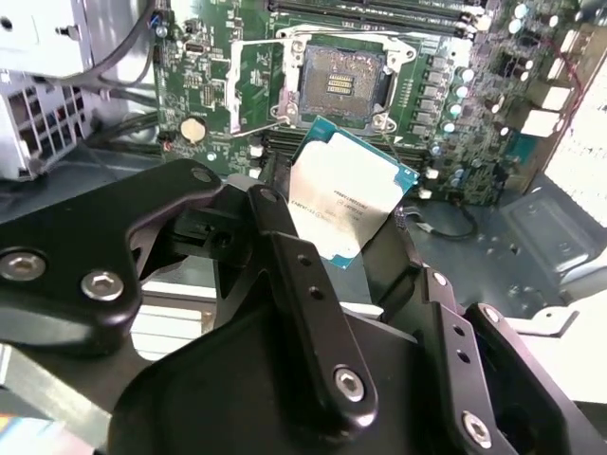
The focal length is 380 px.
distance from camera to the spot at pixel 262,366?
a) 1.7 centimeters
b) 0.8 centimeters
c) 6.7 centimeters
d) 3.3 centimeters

c

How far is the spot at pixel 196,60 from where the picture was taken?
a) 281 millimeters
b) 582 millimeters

a

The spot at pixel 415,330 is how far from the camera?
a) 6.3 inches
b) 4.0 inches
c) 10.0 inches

b

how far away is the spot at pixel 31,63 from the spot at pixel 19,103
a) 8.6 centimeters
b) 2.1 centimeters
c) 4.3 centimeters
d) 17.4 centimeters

c

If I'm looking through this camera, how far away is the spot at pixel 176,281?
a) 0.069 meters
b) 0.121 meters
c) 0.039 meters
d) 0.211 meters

d

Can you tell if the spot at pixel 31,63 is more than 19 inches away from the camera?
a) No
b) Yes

a

